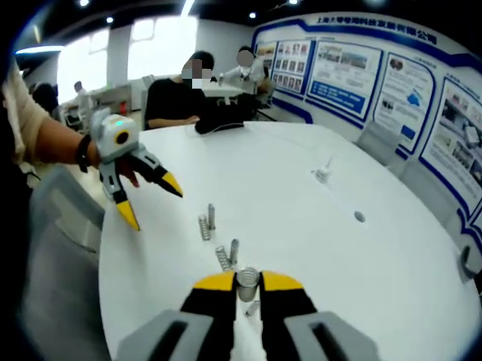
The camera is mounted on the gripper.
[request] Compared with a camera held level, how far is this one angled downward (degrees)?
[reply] 36 deg
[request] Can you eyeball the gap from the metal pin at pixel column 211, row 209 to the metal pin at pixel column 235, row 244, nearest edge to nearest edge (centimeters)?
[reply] 7.0 centimetres
